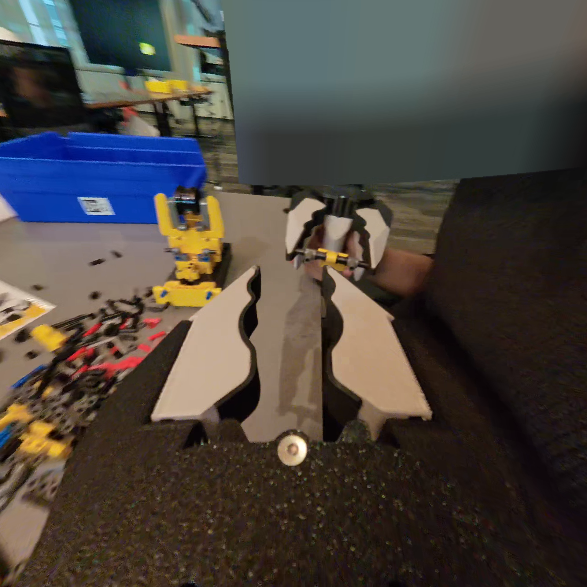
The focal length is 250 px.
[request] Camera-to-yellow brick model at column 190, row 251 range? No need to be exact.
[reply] About 29 centimeters
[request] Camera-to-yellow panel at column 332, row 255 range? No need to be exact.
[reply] About 18 centimeters
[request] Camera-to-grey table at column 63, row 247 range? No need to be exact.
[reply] About 37 centimeters
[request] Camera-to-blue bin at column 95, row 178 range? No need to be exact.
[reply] About 38 centimeters
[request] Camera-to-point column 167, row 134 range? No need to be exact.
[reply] About 352 centimeters
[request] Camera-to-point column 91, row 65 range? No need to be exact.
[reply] About 456 centimeters
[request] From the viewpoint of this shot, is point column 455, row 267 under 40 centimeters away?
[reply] Yes
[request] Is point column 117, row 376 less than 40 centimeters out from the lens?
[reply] Yes
